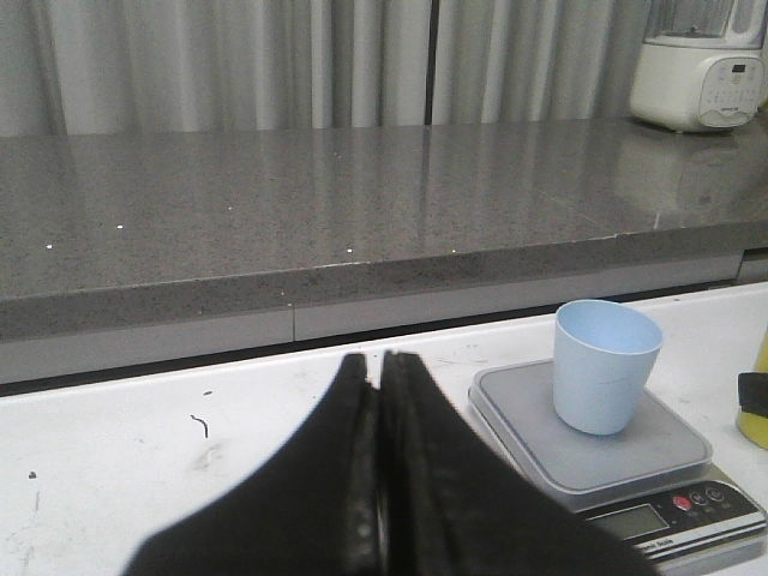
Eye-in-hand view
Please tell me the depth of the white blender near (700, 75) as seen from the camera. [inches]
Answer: 44.1 in
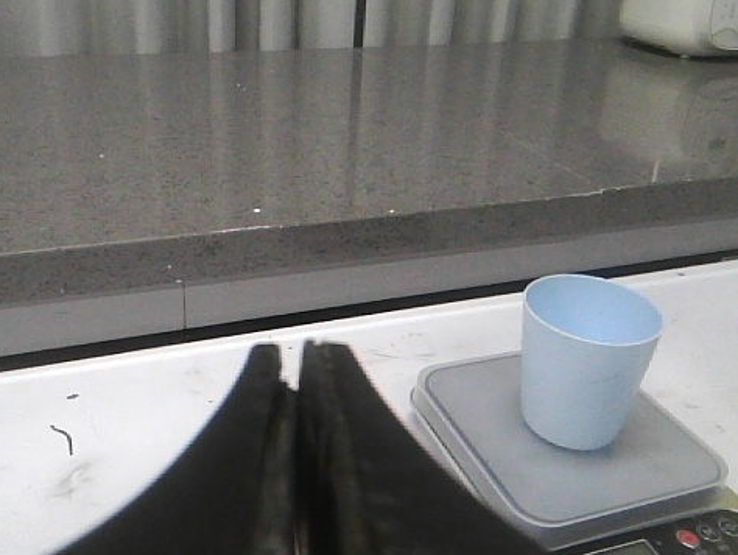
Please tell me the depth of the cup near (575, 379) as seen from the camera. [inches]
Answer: 16.7 in
